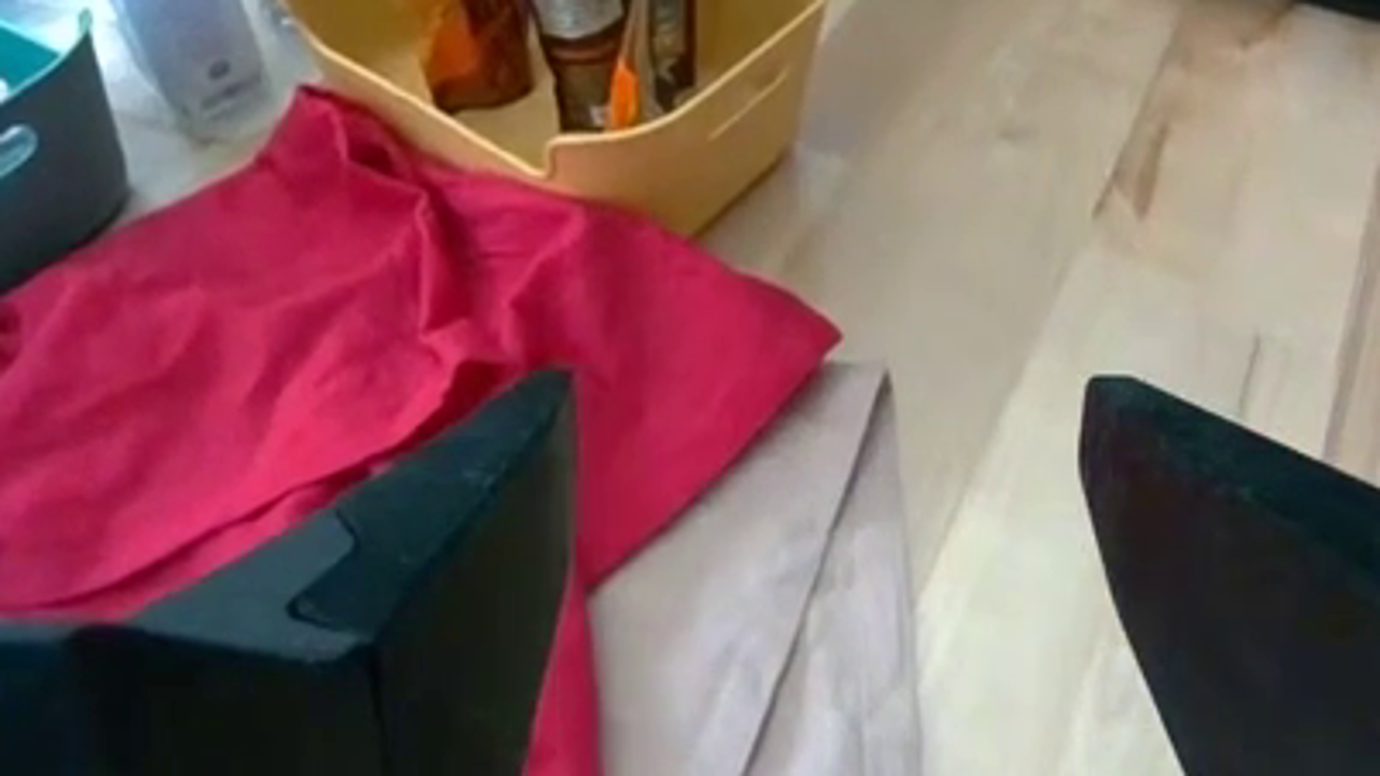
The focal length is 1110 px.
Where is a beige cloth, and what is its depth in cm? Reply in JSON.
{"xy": [756, 609], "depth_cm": 31.6}
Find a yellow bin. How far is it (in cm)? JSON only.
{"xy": [674, 166], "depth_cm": 37.8}
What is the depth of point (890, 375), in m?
0.378
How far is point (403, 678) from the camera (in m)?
0.064
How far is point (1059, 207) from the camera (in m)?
0.437
